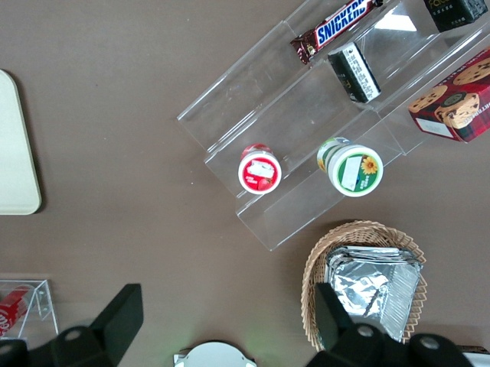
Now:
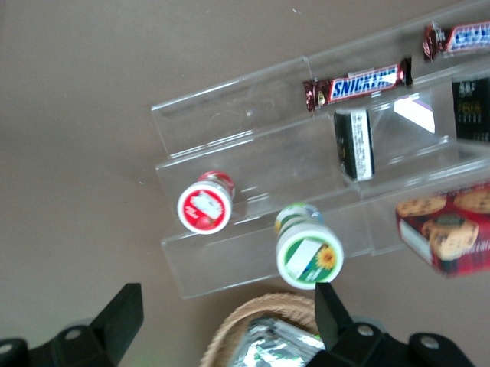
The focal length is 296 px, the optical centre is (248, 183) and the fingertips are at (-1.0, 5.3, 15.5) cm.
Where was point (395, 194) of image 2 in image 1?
[405, 100]
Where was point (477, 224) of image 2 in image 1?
[476, 92]
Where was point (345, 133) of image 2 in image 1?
[344, 67]
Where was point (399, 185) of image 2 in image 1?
[404, 90]
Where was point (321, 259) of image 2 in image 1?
[366, 167]
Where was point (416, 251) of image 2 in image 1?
[437, 133]
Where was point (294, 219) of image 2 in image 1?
[332, 150]
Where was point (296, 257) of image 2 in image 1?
[346, 174]
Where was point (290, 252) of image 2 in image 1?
[340, 173]
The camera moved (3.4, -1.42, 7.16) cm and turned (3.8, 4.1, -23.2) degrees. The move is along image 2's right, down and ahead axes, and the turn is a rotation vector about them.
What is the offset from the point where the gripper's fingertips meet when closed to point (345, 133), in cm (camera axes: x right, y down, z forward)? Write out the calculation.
Same point in image 1: (344, 67)
Lens distortion: small
Corrected for the turn = (344, 67) rotated by (-3.8, -4.1, 23.2) degrees = (352, 132)
Parallax in x = 352 - 345 = 7 px, too small to triangulate
Depth by eye ≈ 31.8 cm
Right of the camera ≈ 10.5 cm
Down from the camera ≈ -5.5 cm
Offset = (right, down, depth) - fingertips = (10.5, -5.5, 31.8) - (-1.0, 5.3, 15.5) = (11.5, -10.8, 16.3) cm
Between the fingers? no
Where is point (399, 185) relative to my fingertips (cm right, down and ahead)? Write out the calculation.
Same point in image 1: (404, 90)
Lens distortion: small, but the parallax is too slight for a reliable depth
Depth by eye ≈ 32.1 cm
Right of the camera = (x - centre x) × depth / focal length = (399 - 248) × 32.1 / 296 = 16.4 cm
Down from the camera = (y - centre y) × depth / focal length = (185 - 183) × 32.1 / 296 = 0.2 cm
Offset = (right, down, depth) - fingertips = (16.4, 0.2, 32.1) - (-1.0, 5.3, 15.5) = (17.4, -5.1, 16.6) cm
Between the fingers? no
